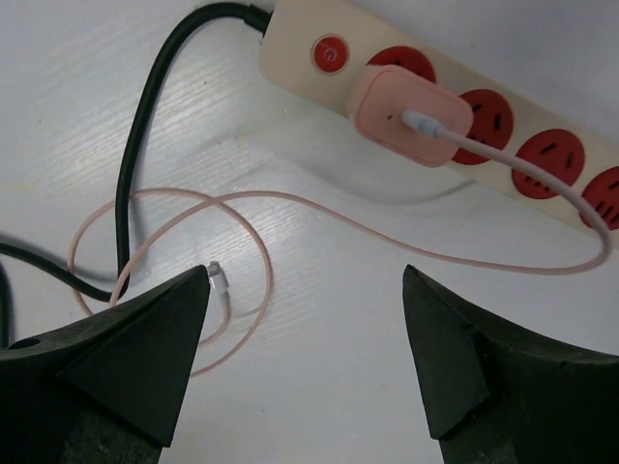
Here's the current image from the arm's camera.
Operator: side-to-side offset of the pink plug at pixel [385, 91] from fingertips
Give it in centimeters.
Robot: 2.9 centimeters to the right, roughly.
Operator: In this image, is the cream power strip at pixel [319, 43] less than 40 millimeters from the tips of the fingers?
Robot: no
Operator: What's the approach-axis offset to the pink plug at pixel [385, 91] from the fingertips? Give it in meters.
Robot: 0.044 meters in the pointing direction.
